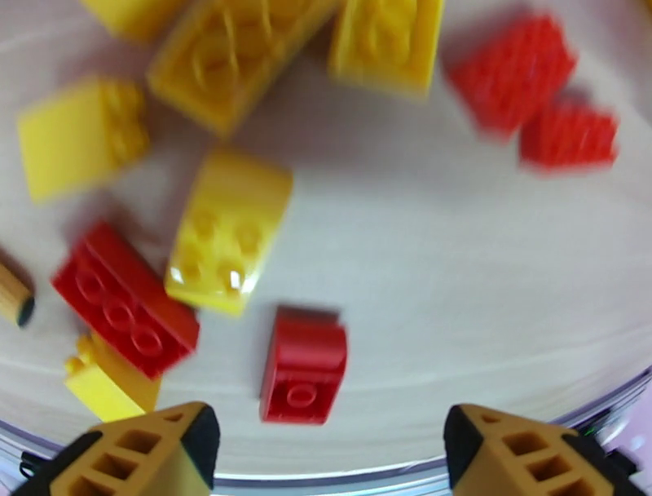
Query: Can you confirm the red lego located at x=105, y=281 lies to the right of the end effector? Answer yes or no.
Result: No.
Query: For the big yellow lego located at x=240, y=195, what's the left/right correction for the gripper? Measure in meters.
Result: 0.031m to the left.
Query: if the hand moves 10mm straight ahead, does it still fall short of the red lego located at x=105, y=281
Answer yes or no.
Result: Yes.
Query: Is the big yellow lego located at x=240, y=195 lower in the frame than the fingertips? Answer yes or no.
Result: No.
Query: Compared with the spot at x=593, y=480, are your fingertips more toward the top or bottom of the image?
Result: Top.
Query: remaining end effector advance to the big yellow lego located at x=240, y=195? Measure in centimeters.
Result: 4.7cm.
